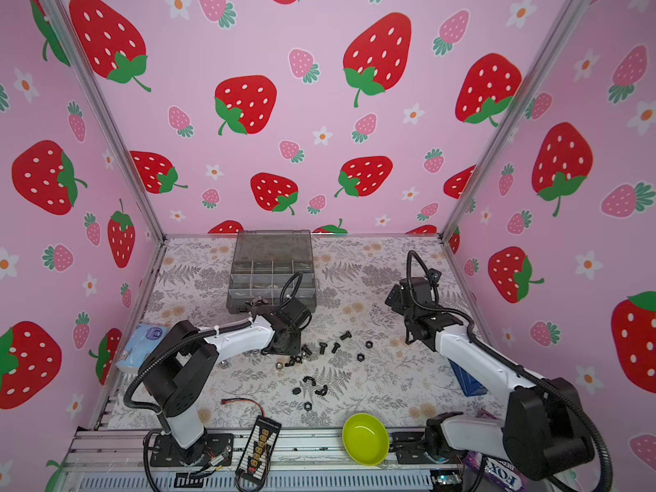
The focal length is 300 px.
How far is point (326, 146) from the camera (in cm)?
98.2
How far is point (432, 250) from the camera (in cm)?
119.7
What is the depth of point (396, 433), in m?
0.773
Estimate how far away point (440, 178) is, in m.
1.075
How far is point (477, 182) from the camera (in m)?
1.046
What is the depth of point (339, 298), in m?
1.046
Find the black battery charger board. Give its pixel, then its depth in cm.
(260, 446), 73.8 cm
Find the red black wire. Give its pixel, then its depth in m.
(223, 401), 0.833 m
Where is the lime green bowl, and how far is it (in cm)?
(365, 439), 76.6 cm
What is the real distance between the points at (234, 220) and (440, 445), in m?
0.974
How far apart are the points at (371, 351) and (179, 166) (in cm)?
88.0
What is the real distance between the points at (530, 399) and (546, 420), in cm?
3.2
